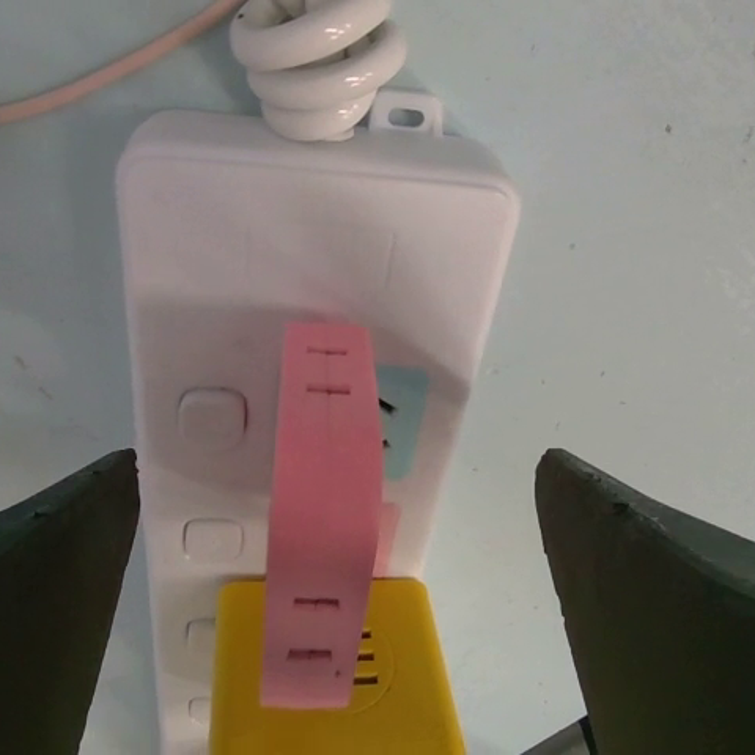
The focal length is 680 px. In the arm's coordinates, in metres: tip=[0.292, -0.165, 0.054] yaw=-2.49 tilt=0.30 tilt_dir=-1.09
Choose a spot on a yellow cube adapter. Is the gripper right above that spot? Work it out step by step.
Yellow cube adapter: at (395, 719)
Going straight down, the gripper lands at: (335, 464)
Error right in the picture ≈ 0.013 m
Error up in the picture ≈ -0.056 m
Picture right, in the arm's axes = (cos(yaw), sin(yaw)) = (cos(-2.49), sin(-2.49)) = (-0.795, -0.606)
Picture up, in the arm's axes = (-sin(yaw), cos(yaw)) = (0.606, -0.795)
Move = error right × picture right + error up × picture up = 0.013 × (-0.795, -0.606) + (-0.056) × (0.606, -0.795) = (-0.044, 0.037) m
Target = tip + move = (0.292, -0.165) + (-0.044, 0.037) = (0.248, -0.128) m
Length of the move = √((-0.044)² + 0.037²) = 0.057 m
Lined up (within 0.02 m)? 0.057 ≥ 0.02, so no
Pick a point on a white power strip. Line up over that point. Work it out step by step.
White power strip: at (280, 232)
Going straight down, the gripper lands at: (335, 464)
Error right in the picture ≈ -0.010 m
Error up in the picture ≈ 0.050 m
Picture right, in the arm's axes = (cos(yaw), sin(yaw)) = (cos(-2.49), sin(-2.49)) = (-0.795, -0.606)
Picture up, in the arm's axes = (-sin(yaw), cos(yaw)) = (0.606, -0.795)
Move = error right × picture right + error up × picture up = -0.010 × (-0.795, -0.606) + 0.050 × (0.606, -0.795) = (0.038, -0.034) m
Target = tip + move = (0.292, -0.165) + (0.038, -0.034) = (0.330, -0.199) m
Length of the move = √(0.038² + (-0.034)²) = 0.051 m
Lined up before moving (within 0.02 m)? 0.051 ≥ 0.02, so no
